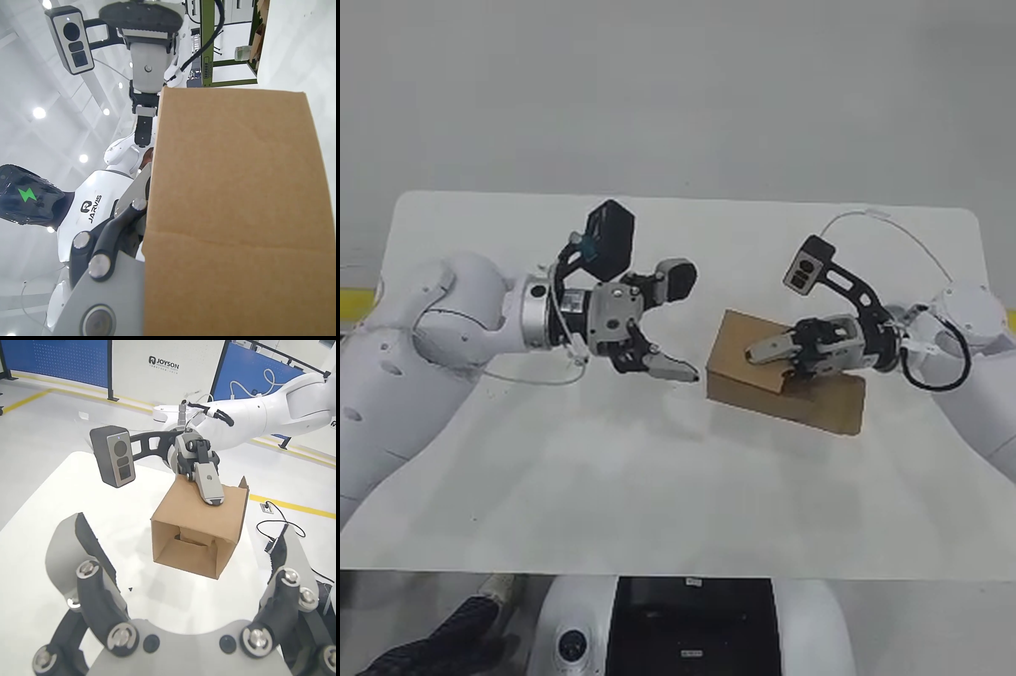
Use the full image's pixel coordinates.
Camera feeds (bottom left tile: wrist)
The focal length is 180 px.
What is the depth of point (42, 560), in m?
0.330
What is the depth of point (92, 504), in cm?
45.5
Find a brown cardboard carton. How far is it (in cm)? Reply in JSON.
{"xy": [188, 500], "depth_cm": 17.9}
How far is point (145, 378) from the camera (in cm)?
235.7
